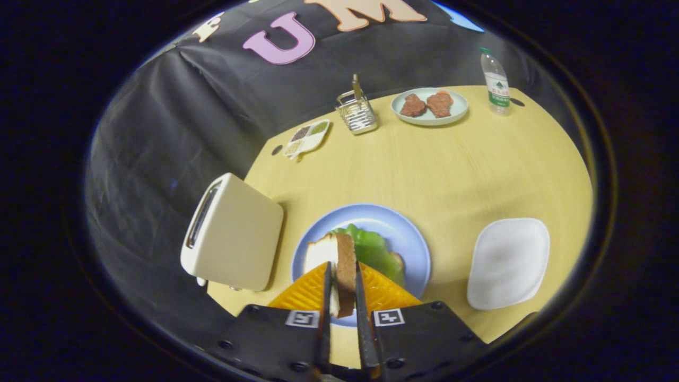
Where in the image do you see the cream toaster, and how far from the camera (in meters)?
(234,233), 0.241 meters

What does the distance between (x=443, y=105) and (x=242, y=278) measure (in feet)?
2.021

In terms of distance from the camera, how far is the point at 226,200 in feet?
0.781

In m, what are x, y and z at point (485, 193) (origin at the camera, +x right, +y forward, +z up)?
(0.220, 0.204, 0.007)

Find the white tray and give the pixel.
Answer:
(508, 263)

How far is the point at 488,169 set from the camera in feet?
0.719

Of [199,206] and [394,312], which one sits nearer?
[394,312]

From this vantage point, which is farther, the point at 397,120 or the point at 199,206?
the point at 397,120

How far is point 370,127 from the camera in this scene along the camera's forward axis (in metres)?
0.407

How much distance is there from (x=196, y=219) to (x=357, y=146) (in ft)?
1.329

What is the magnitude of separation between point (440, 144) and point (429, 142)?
23 millimetres

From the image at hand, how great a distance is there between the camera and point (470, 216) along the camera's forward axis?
202mm

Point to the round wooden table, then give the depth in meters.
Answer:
(451, 164), 0.264 meters

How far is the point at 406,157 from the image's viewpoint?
12.57 inches

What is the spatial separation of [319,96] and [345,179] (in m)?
0.605

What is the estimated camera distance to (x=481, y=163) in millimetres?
231

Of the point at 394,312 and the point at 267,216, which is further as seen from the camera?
the point at 267,216

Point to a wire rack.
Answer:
(357, 113)

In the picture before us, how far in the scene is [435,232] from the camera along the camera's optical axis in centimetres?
21.9

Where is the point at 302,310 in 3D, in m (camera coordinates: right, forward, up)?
(-0.022, 0.073, -0.069)

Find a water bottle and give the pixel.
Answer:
[496,83]

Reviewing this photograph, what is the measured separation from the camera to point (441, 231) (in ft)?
0.707

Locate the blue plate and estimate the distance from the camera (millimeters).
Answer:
(409,233), 223 millimeters
